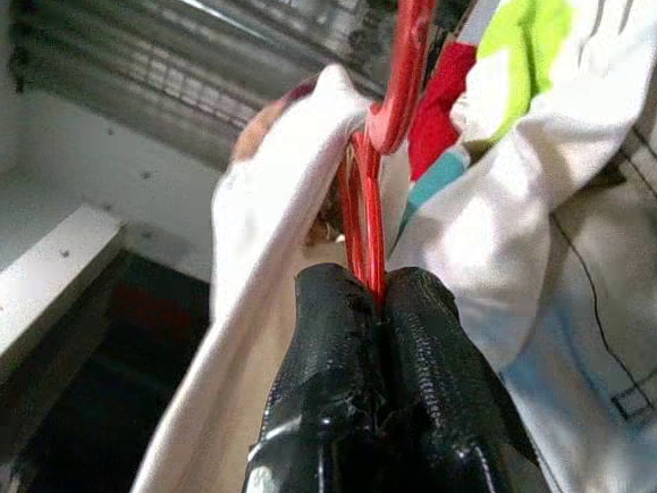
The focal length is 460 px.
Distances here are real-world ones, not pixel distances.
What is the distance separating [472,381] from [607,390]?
8.9cm

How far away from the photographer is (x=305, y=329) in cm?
7.1

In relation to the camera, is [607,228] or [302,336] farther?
[607,228]

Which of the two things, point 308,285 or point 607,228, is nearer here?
point 308,285

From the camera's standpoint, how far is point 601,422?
0.408ft

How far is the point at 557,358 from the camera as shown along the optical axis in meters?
0.126

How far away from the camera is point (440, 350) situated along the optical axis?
2.61 inches

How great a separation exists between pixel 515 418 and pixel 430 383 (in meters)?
0.012

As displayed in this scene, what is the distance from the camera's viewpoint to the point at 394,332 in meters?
0.075

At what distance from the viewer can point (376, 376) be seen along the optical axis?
2.52 inches

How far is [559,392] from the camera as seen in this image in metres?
0.126

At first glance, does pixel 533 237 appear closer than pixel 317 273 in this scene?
No

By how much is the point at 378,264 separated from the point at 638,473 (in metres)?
0.085

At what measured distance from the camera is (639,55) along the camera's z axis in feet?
0.369

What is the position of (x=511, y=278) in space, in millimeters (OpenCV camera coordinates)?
(50, 9, 123)

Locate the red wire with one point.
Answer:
[371,217]

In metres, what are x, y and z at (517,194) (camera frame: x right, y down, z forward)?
(0.051, -0.014, 0.121)

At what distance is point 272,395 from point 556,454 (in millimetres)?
99
